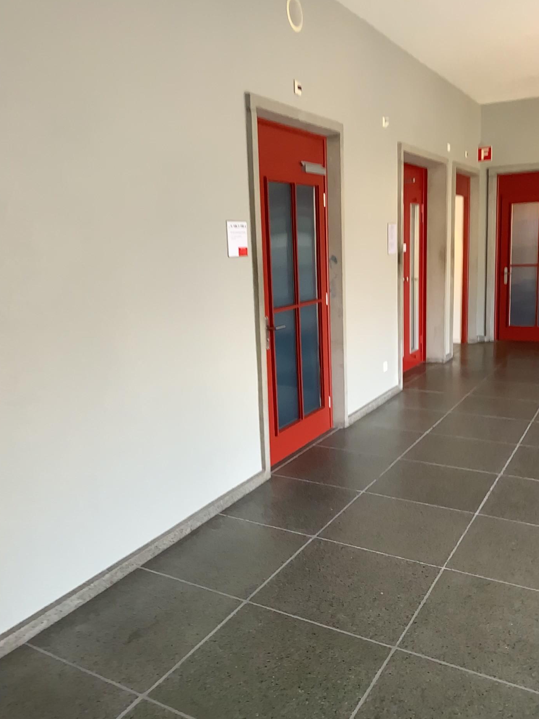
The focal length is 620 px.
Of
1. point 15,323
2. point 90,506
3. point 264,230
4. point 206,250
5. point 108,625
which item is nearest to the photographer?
point 15,323

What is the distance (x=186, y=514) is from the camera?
3469 mm

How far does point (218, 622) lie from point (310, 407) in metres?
2.52

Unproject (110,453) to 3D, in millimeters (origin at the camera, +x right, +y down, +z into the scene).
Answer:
(-759, 451, 2959)

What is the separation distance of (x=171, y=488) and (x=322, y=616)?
3.70 feet

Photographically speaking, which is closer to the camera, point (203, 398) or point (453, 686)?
point (453, 686)

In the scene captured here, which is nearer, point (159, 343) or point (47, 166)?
point (47, 166)

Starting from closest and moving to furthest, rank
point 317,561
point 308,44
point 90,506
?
point 90,506 < point 317,561 < point 308,44

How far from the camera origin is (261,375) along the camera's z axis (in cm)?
411

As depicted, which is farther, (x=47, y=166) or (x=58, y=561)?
(x=58, y=561)

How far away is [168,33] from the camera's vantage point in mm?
3109

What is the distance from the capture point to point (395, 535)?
3.31 metres

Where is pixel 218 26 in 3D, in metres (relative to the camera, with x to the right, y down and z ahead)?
(-0.29, -1.89, 3.48)

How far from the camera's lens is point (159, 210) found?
3.15 metres

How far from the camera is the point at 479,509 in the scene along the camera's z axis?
3.58m

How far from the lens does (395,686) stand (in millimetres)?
2215

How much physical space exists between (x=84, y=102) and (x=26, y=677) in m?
2.33

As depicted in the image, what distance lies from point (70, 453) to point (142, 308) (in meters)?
0.80

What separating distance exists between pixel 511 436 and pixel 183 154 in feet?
10.8

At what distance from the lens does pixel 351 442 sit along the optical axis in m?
4.90

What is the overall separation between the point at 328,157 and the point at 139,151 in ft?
7.29

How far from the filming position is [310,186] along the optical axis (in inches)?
188

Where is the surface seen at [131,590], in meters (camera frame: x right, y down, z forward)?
(-0.64, 1.07, 2.87)
